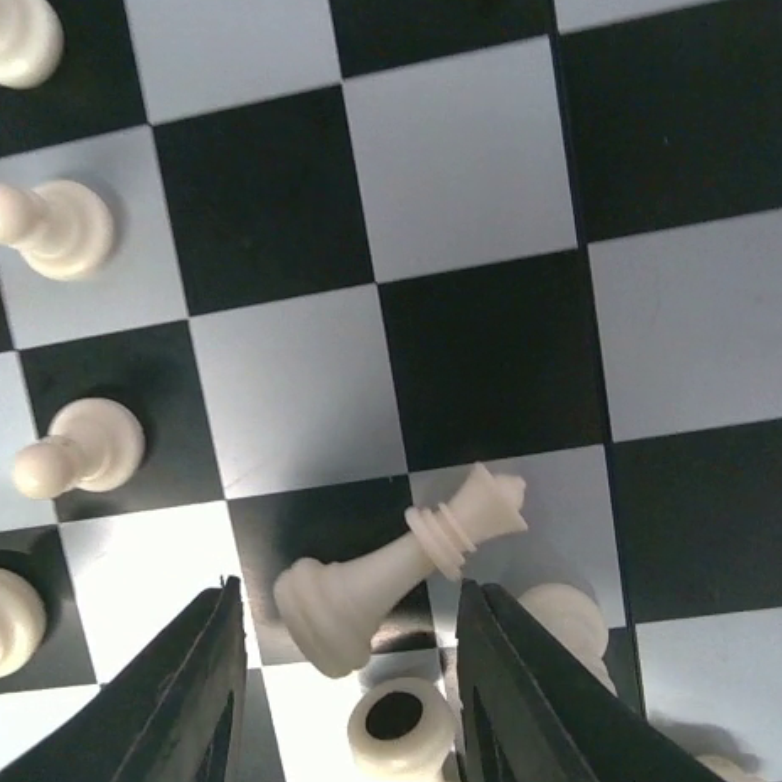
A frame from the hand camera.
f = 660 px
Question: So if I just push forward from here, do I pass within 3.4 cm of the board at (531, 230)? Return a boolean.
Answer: false

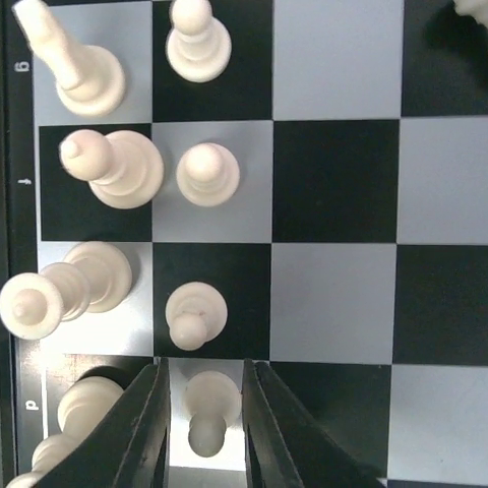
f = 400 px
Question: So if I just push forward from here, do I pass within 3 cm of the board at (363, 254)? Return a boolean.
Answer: false

